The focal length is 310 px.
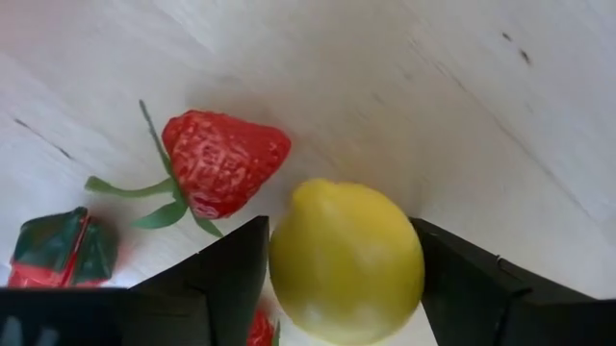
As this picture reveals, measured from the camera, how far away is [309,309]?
0.265 feet

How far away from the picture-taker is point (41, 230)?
0.342 ft

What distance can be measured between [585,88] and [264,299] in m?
0.127

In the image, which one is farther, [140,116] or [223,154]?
[140,116]

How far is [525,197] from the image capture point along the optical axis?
9.8 centimetres

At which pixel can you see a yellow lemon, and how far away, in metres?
[347, 259], 0.076 metres

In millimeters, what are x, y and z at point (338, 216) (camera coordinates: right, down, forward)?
(7, 10, 79)

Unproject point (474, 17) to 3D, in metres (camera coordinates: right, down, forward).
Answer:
(0.043, -0.042, 0.082)

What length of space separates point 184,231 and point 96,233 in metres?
0.028

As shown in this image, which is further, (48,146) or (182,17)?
(48,146)

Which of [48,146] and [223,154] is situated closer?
[223,154]

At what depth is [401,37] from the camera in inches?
3.36

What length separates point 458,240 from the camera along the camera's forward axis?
0.084 m

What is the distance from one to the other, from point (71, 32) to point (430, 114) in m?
0.113

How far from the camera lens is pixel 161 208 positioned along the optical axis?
0.116 meters

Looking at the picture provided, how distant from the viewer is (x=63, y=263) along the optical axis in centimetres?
10.0

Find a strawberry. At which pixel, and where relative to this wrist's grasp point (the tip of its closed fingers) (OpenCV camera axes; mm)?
(223,160), offset (-33, -23, -28)

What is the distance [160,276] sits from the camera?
65 millimetres

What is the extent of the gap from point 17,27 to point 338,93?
0.102 meters
